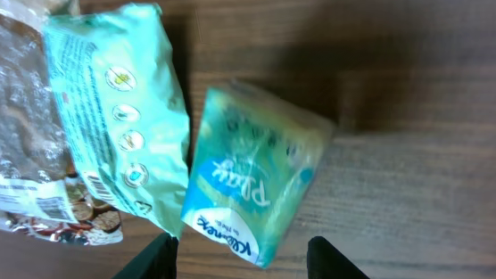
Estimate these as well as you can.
Moving the center of a region of interest from the teal Play packet at (264, 139) over to the mint-green snack packet at (113, 81), is the horizontal move to the right or left? Answer: Left.
If someone named the wrong side of the teal Play packet at (264, 139) for the mint-green snack packet at (113, 81) from the camera's view, which side would a correction say: left or right? Answer: Left.
A horizontal line sweeps down the photo from the top edge. Which of the mint-green snack packet at (113, 81) or the teal Play packet at (264, 139) does it touch first? Answer: The mint-green snack packet.
